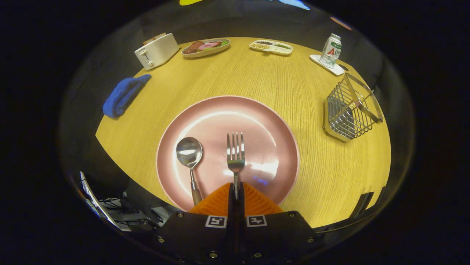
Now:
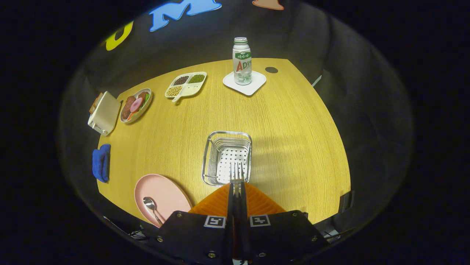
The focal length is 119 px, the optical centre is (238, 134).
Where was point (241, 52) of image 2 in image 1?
[337, 43]
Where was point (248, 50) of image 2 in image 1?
[340, 44]
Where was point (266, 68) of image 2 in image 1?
[340, 64]
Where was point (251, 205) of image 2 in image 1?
on the gripper
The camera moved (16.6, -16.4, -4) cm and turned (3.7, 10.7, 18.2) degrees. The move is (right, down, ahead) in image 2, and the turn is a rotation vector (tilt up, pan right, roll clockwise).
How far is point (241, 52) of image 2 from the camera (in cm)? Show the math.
Same point in image 1: (337, 43)
Lens distortion: too large to triangulate
Depth by eye ≈ 24.9 cm
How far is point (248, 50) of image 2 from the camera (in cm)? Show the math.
Same point in image 1: (340, 44)
Lens distortion: too large to triangulate
Depth by eye ≈ 24.7 cm
